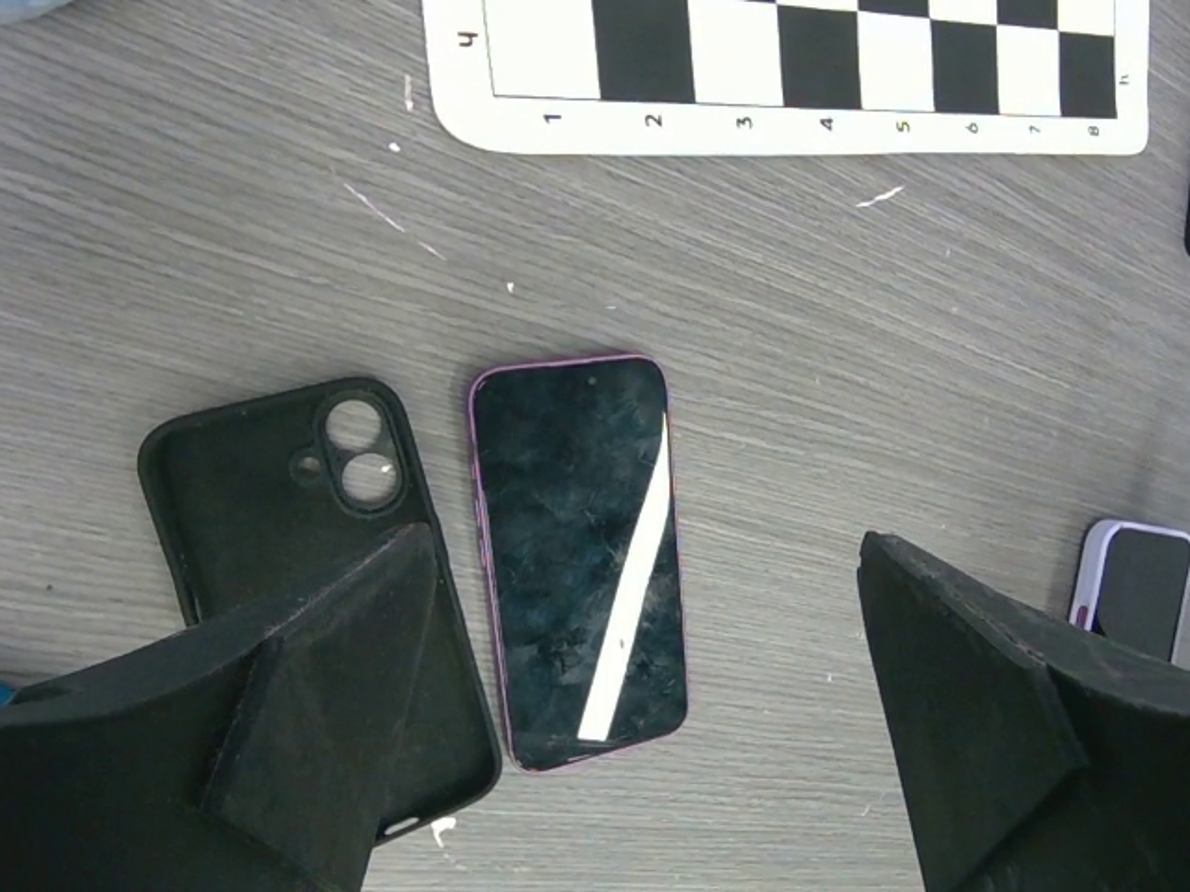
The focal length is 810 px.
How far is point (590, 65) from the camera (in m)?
0.273
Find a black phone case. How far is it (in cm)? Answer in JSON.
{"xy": [255, 524], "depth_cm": 24.3}
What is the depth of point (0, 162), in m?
0.213
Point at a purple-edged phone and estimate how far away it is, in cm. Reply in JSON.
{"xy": [568, 417], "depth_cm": 27.8}
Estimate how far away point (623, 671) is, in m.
0.299
